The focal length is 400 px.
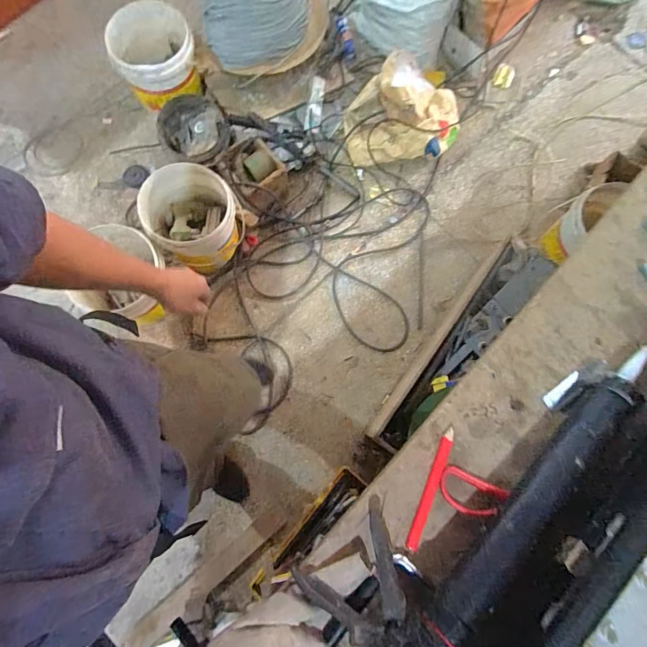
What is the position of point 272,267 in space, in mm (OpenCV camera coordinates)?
(-192, -210, 1499)

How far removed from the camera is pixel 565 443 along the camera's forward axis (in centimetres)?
51.4

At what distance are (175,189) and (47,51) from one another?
3.517 ft

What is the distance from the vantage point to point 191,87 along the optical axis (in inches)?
55.72

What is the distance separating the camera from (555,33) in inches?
69.27

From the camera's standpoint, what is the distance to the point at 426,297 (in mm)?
1482

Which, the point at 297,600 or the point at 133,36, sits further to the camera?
the point at 133,36

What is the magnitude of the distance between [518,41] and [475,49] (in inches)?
12.82

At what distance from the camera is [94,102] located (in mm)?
1682

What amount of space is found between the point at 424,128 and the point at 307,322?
2.707ft

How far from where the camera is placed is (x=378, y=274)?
1504 millimetres

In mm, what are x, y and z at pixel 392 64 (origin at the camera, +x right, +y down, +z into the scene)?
(237, -883, 1366)

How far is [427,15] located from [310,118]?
22.01 inches

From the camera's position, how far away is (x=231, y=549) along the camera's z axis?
1255mm

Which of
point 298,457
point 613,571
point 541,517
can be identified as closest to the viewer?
point 613,571

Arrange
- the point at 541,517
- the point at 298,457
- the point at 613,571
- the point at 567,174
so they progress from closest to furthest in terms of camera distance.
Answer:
the point at 613,571, the point at 541,517, the point at 298,457, the point at 567,174

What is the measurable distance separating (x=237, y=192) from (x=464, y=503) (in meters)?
1.160

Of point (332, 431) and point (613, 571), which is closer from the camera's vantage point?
point (613, 571)

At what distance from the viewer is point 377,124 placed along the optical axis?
1.496m

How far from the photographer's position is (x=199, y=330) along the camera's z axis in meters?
1.415

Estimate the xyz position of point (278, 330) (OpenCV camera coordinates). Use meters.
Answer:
(-0.163, 0.026, 1.443)

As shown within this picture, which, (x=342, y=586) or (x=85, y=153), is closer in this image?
(x=342, y=586)

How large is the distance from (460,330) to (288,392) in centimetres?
61.3
